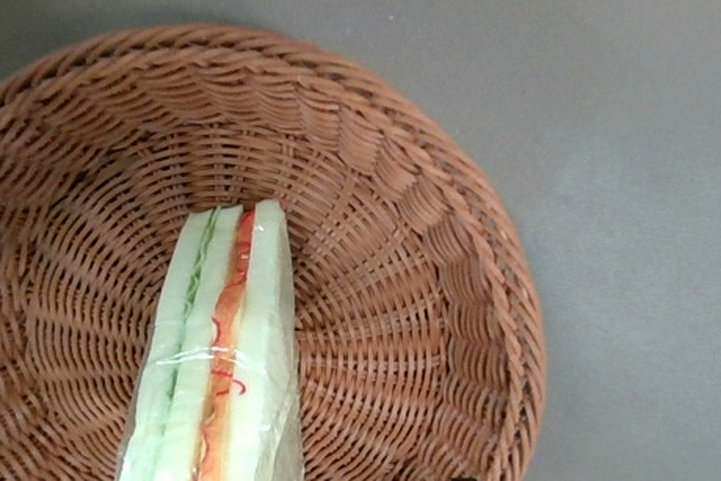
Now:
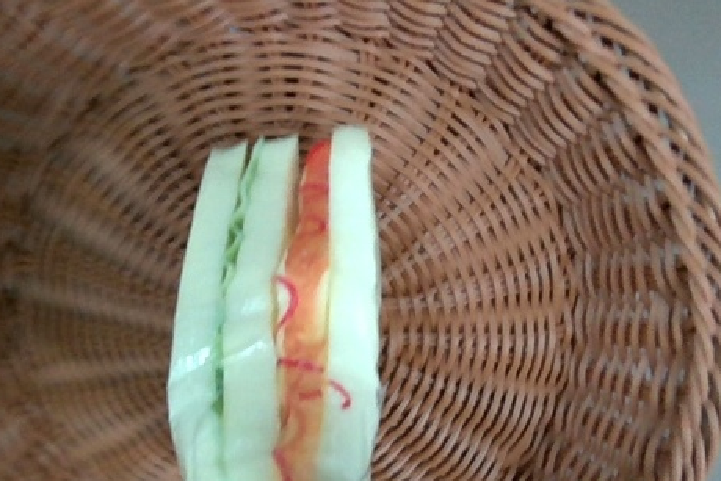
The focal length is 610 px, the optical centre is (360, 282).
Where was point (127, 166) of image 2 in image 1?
[109, 223]
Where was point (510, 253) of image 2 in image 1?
[394, 300]
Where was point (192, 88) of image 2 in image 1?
[155, 168]
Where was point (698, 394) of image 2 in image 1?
[512, 417]
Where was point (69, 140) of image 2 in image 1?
[66, 202]
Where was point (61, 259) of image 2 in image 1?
[57, 290]
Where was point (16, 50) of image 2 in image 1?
[23, 147]
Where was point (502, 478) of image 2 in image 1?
[392, 468]
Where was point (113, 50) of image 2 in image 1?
[96, 141]
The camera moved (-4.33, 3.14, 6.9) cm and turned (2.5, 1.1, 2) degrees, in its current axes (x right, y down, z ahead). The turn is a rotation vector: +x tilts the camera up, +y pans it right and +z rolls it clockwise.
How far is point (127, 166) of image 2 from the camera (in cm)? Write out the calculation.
In image 1: (109, 223)
Lens distortion: small
Corrected for the turn = (109, 223) rotated by (-2.5, -1.1, -2) degrees = (95, 258)
Shift in y = 258 − 166 = 92 px
Pixels from centre = 258 − 282 = -24 px
Depth = (focal length × move down − pixels from centre × move ahead) ÷ shift = (610 × 3.14 − (-24) × 6.9) ÷ 92 = (1915.4 − (-165.6)) ÷ 92 = 2081 ÷ 92 = 22.6 cm
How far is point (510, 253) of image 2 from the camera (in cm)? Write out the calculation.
In image 1: (394, 300)
Lens distortion: small
Corrected for the turn = (394, 300) rotated by (-2.5, -1.1, -2) degrees = (383, 326)
Shift in x = 383 − 510 = -127 px
Pixels from centre = 383 − 360 = 23 px
Depth = (focal length × move right − pixels from centre × move ahead) ÷ shift = (610 × (-4.33) − 23 × 6.9) ÷ (-127) = (-2641.3 − 158.7) ÷ (-127) = -2800 ÷ (-127) = 22.0 cm
